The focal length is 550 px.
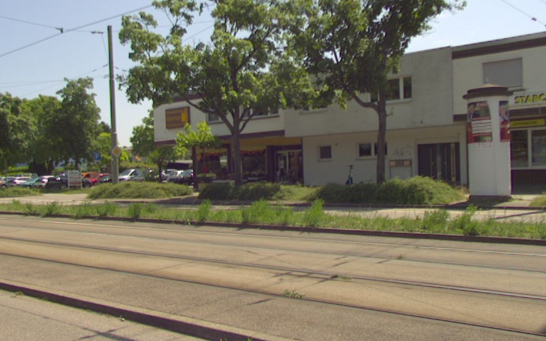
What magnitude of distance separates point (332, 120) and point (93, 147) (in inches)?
957

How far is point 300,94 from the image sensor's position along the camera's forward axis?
29629mm

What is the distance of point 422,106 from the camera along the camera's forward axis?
28861 millimetres

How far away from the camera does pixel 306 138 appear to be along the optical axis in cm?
3479

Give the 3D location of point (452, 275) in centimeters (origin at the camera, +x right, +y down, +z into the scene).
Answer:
(234, 134, 742)

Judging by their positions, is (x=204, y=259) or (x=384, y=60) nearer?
(x=204, y=259)

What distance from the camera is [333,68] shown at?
71.9 ft

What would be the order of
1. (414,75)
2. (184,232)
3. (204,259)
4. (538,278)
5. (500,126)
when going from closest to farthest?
(538,278), (204,259), (184,232), (500,126), (414,75)

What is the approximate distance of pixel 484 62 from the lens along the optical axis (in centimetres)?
2723

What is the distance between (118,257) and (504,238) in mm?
6902

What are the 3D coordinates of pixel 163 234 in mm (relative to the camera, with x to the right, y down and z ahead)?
(-2685, 1536, 13191)

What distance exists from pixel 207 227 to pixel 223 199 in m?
12.6

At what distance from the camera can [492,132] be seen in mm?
20382

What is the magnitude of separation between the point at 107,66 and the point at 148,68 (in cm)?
961

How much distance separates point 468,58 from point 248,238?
19.7 m

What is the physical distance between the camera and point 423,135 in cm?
3085

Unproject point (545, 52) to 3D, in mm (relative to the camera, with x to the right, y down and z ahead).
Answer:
(12054, -5099, 25730)

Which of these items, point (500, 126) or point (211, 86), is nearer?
point (500, 126)

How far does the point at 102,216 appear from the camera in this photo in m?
17.0

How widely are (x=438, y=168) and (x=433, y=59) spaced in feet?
19.6

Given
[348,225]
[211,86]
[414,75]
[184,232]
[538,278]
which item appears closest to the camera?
[538,278]

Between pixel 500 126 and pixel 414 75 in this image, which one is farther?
pixel 414 75

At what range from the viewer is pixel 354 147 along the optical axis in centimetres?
3330
